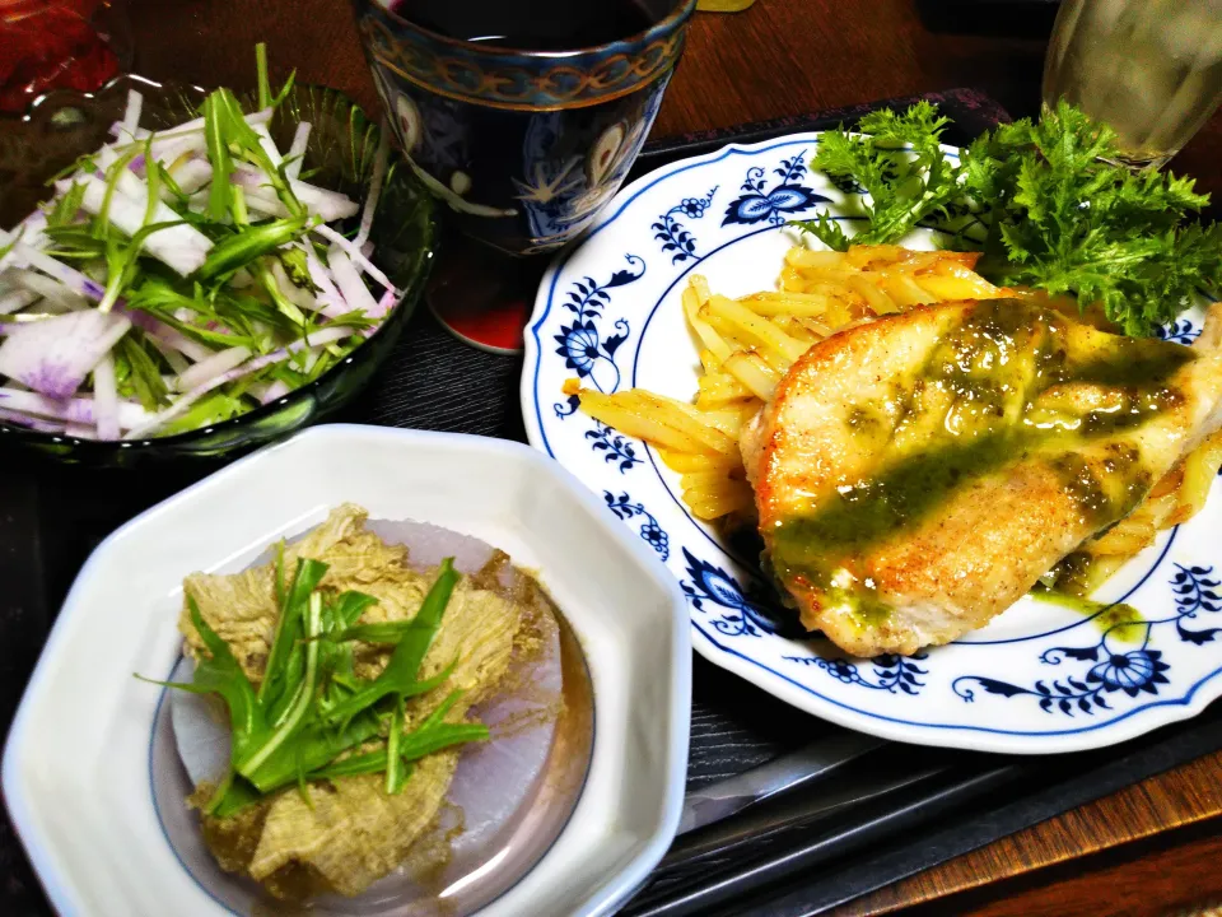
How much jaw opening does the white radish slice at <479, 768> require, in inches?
3.2

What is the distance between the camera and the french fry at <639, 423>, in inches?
12.8

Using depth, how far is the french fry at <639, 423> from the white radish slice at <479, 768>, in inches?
4.0

